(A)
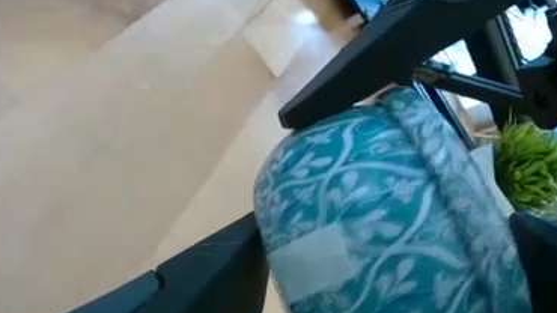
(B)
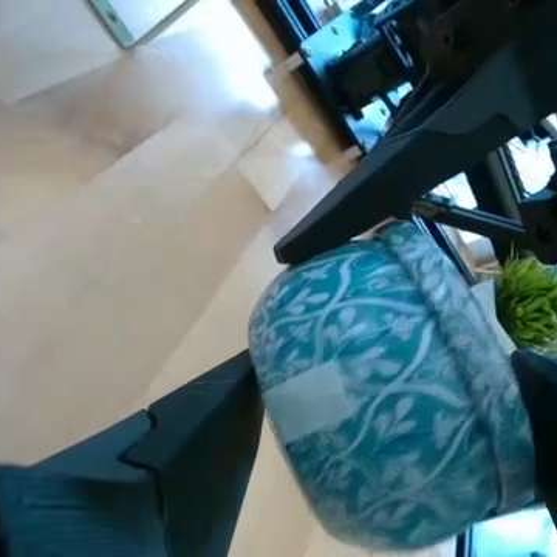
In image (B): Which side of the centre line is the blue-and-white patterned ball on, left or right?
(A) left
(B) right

(B)

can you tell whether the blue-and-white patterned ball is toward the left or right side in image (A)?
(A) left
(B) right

(B)

